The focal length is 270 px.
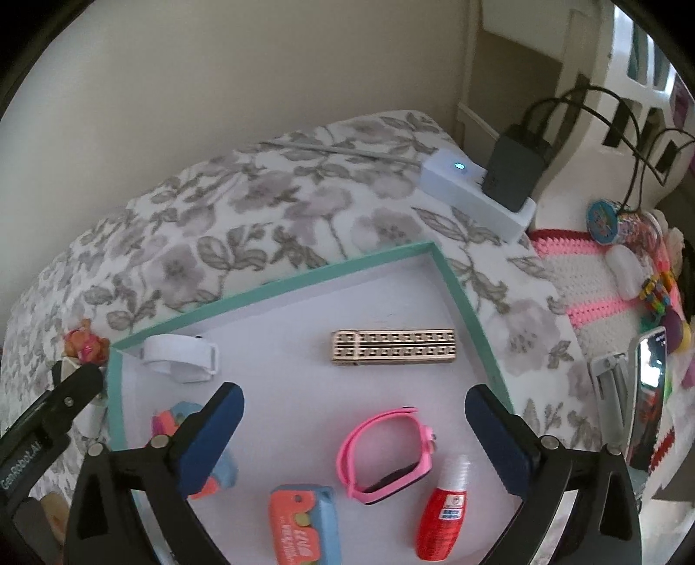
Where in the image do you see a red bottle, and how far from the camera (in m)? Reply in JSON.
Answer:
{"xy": [439, 517], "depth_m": 0.113}

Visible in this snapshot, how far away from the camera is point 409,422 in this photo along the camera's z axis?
156 mm

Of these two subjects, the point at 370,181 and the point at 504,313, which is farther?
the point at 370,181

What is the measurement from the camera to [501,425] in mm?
72

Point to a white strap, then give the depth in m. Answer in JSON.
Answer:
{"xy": [180, 357], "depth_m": 0.145}

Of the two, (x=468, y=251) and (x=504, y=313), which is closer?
(x=504, y=313)

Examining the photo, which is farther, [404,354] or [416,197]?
[416,197]

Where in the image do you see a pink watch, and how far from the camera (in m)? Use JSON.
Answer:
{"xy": [382, 452], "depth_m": 0.149}

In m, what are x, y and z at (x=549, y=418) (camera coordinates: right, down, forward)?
(0.146, 0.084, 0.146)

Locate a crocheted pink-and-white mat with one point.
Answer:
(582,278)

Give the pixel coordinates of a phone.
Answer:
(650, 391)

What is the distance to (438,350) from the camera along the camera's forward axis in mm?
160

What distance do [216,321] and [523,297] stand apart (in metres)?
0.25

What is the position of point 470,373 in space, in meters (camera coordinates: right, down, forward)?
(0.080, 0.046, 0.166)

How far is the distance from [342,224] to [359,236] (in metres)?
0.02

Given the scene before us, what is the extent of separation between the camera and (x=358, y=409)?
0.534ft

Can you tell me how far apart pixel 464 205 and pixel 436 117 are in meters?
0.28

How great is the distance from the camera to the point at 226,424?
0.08 m

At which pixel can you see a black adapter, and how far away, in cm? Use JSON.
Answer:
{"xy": [515, 170], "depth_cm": 15.7}

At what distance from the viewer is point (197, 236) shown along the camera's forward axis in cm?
24.0

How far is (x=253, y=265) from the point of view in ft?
0.72

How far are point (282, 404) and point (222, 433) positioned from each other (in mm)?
88

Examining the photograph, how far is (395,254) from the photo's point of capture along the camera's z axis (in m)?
0.18
